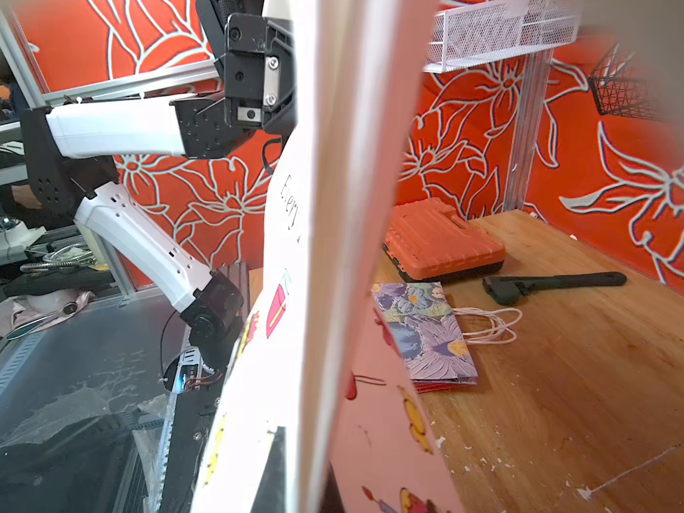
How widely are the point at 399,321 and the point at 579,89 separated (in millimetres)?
595

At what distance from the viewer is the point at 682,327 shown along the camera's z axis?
1.844ft

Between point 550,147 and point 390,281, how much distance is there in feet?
1.612

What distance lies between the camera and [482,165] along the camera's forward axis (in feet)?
2.963

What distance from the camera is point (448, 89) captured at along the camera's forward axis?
0.786 m

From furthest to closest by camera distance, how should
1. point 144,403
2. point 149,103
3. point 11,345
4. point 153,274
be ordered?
point 11,345, point 144,403, point 153,274, point 149,103

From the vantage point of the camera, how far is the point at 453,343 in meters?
0.513

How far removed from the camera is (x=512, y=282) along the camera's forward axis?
65.2 centimetres

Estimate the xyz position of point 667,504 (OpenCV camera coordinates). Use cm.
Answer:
(31.4, 22.8, 37.3)

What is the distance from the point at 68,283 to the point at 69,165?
0.499 metres

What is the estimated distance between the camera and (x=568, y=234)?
0.835 m

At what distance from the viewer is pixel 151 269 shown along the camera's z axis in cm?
43.5

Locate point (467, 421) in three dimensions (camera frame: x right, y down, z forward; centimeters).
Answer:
(15.6, 19.8, 44.8)

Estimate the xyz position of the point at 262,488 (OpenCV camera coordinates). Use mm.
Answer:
(-17, 45, 65)

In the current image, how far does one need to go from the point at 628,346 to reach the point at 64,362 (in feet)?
3.135

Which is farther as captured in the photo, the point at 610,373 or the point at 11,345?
the point at 11,345

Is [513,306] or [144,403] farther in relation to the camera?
[513,306]

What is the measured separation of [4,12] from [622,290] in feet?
3.751

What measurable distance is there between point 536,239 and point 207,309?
722mm

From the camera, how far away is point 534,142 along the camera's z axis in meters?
0.875

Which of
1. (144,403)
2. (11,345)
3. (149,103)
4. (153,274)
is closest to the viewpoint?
(149,103)

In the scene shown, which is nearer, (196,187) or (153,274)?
(153,274)

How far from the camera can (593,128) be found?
0.737 meters
